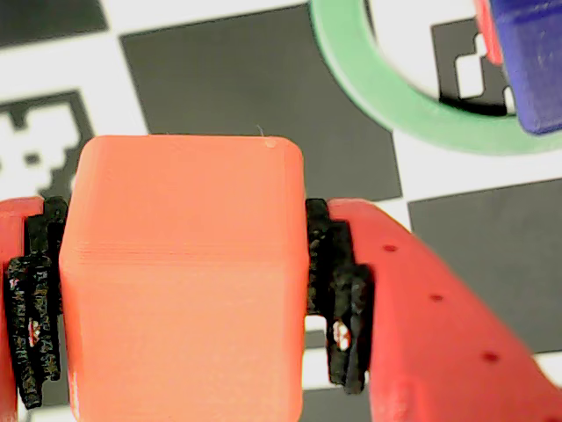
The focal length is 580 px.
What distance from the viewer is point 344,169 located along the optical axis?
273mm

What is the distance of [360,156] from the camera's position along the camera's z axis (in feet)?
0.89

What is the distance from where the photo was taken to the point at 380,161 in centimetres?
27.1

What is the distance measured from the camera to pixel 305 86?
0.26 m

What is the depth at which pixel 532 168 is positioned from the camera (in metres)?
0.27

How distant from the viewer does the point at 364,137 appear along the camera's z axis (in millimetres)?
267

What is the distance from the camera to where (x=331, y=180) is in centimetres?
27.5

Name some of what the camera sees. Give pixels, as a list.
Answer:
- orange cube (184, 290)
